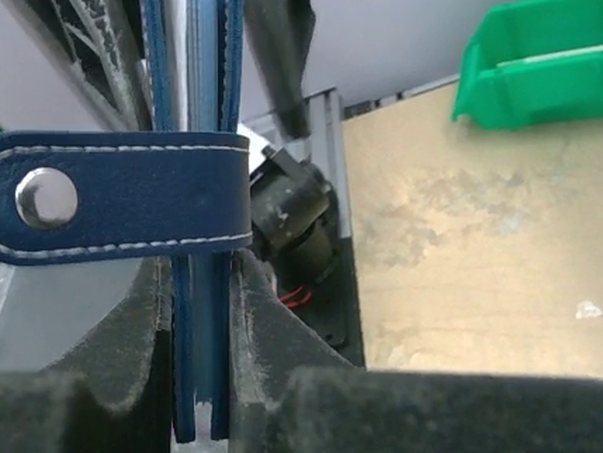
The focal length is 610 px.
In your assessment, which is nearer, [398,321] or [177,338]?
[177,338]

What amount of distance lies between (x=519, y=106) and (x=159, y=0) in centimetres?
58.2

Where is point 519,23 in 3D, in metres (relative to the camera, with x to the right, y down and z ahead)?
(0.230, -0.218, 0.683)

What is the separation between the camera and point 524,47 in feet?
2.305

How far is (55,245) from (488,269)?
1.716ft

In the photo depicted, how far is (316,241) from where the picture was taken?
59.0 centimetres

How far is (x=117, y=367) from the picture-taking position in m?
0.075

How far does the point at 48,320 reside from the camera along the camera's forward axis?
769mm

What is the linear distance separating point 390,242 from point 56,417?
61.1 cm

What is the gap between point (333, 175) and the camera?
73.1 centimetres

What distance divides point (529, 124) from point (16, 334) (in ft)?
2.200

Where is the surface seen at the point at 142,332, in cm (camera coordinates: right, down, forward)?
(-2.4, 1.6, 8.9)

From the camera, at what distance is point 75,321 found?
0.745 m

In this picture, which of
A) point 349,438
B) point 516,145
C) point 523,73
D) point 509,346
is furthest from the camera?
point 516,145

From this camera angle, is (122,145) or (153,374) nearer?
(153,374)

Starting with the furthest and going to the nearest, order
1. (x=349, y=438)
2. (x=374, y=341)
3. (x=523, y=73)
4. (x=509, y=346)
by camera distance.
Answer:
(x=523, y=73)
(x=374, y=341)
(x=509, y=346)
(x=349, y=438)

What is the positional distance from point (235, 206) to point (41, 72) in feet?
3.088

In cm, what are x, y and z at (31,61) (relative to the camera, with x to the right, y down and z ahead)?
(-42.8, -26.2, 90.8)

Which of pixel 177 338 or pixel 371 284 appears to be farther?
pixel 371 284

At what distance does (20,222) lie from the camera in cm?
8.7

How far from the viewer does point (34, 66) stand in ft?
3.017

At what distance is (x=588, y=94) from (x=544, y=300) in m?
0.212

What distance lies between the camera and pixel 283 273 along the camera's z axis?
604 millimetres
